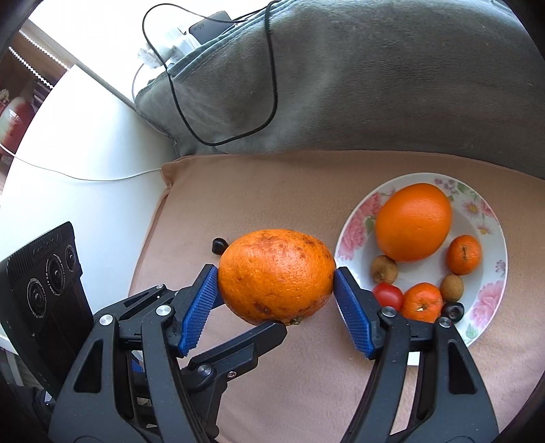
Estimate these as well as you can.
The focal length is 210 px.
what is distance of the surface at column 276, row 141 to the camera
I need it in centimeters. Roughly 28.4 centimeters from the viewpoint.
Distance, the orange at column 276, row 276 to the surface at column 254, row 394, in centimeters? About 21.7 centimeters.
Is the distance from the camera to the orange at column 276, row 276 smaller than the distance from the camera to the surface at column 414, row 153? yes
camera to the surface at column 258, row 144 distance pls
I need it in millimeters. I'd say 318 millimeters.
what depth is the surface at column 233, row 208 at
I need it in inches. The depth is 12.9 inches.
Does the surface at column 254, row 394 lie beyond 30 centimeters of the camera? no
